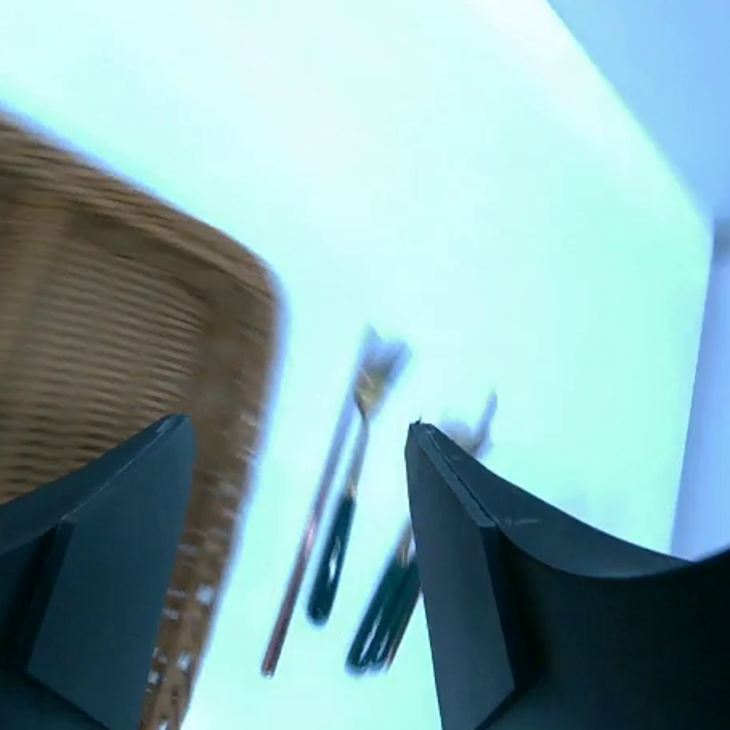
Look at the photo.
Prompt: By how much, and which way, is the woven wicker tray at pixel 92,312 off to the side of the gripper? Report lengths in millimetres. Roughly is fine.
Response: left: 103

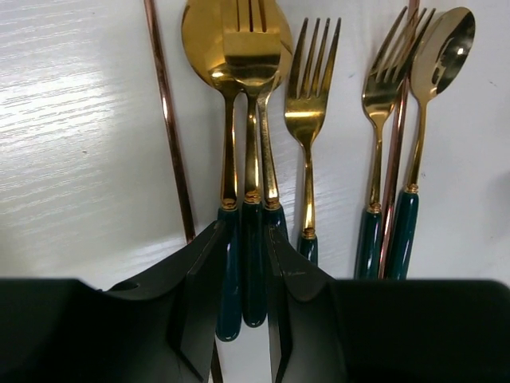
Prompt: By how much, and which way, is the gold spoon at pixel 443,51 off to the side of the gripper? Report lengths in millimetres. Roughly is fine.
Response: right: 106

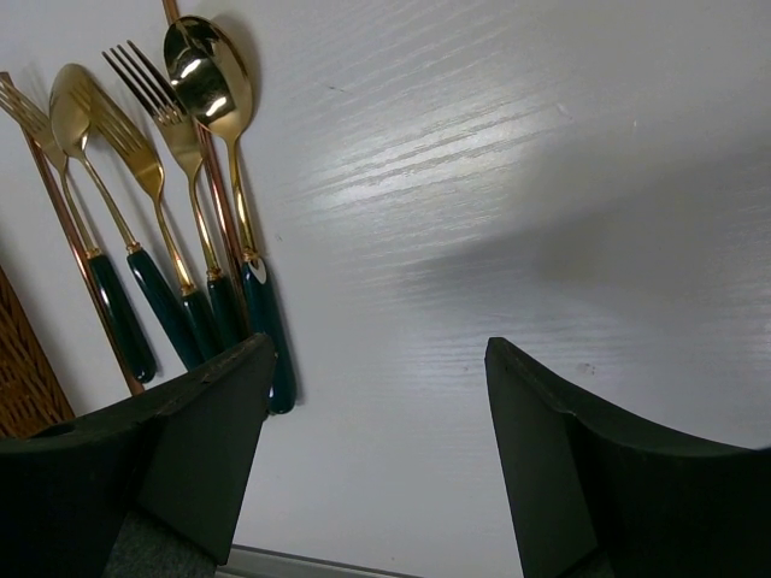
Prompt: By how much, and which way, is the spoon at pixel 205,65 off to the side of the gripper? Report lengths in millimetres. Roughly is fine.
Response: left: 69

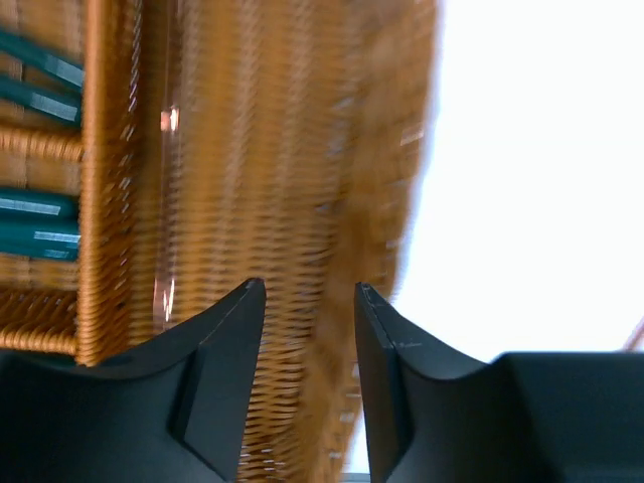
Prompt: By how much, and which way, is the dark green handle at pixel 18,47 off to the side of the gripper? Report lengths in millimetres. Roughly is fine.
Response: left: 132

